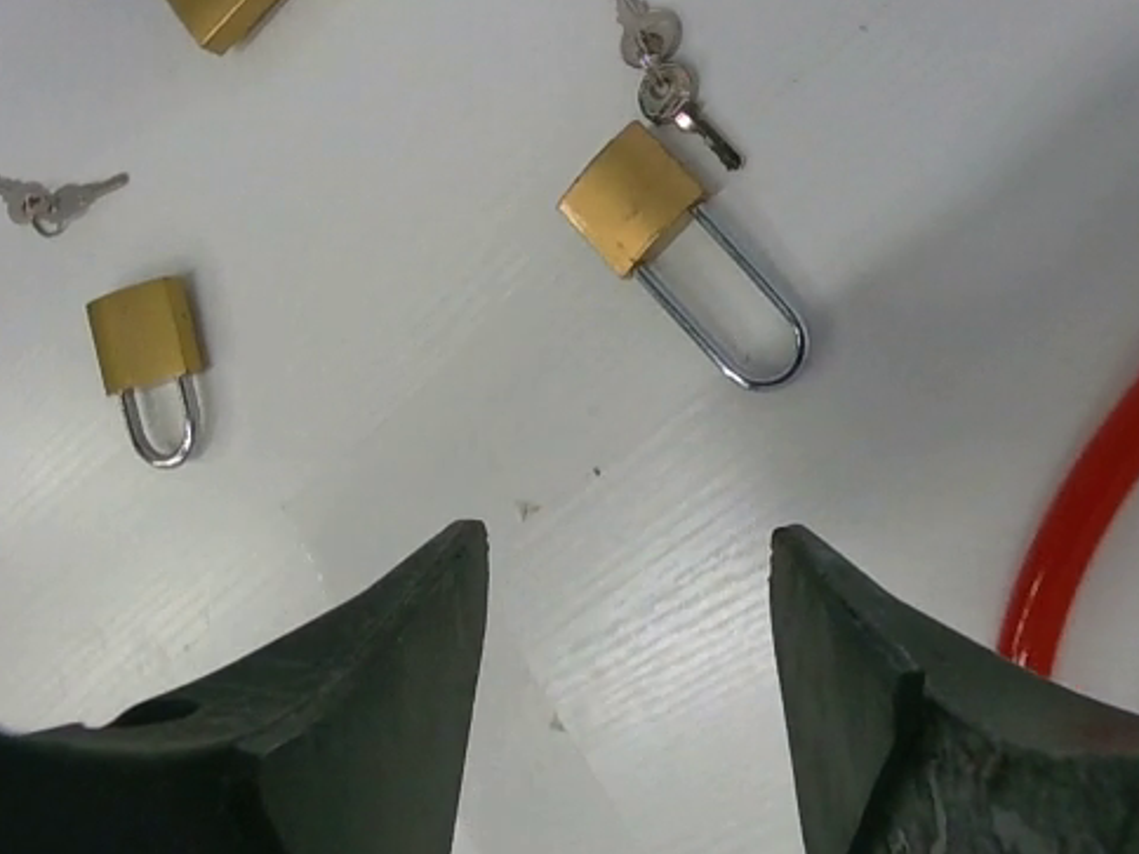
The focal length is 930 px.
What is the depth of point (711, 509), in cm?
23.7
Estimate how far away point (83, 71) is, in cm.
30.4
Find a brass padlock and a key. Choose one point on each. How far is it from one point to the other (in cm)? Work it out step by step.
Brass padlock: at (144, 337), depth ≈ 28.6 cm
Key: at (667, 90), depth ≈ 23.1 cm
Offset in the image plane ≈ 17.1 cm
Depth offset = 28.6 - 23.1 = 5.5 cm
Total distance = sqrt(offset in the image plane^2 + depth offset^2) = sqrt(17.1^2 + 5.5^2) = 18.0 cm
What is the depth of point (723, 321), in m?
0.231
